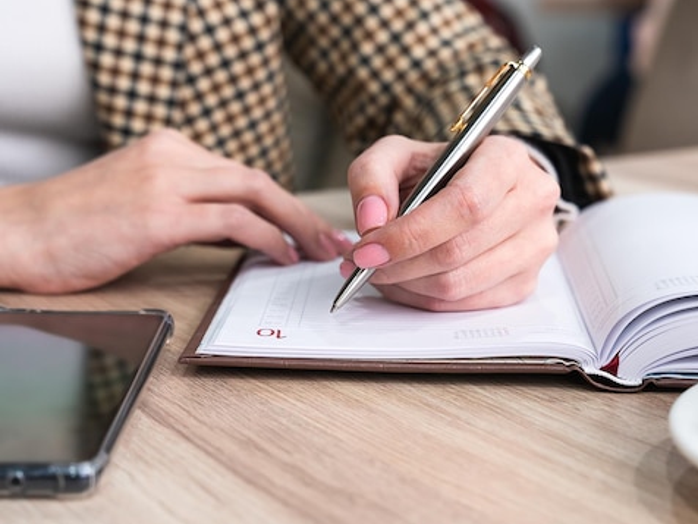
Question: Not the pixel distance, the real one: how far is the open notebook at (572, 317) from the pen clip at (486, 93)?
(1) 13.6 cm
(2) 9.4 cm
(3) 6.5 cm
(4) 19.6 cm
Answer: (2) 9.4 cm

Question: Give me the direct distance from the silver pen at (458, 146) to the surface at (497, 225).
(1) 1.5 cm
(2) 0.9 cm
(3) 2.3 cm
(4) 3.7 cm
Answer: (4) 3.7 cm

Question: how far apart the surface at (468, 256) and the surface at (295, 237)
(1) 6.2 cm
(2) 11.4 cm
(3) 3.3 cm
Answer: (2) 11.4 cm

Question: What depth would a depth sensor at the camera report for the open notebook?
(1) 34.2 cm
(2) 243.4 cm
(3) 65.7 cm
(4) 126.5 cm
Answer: (3) 65.7 cm

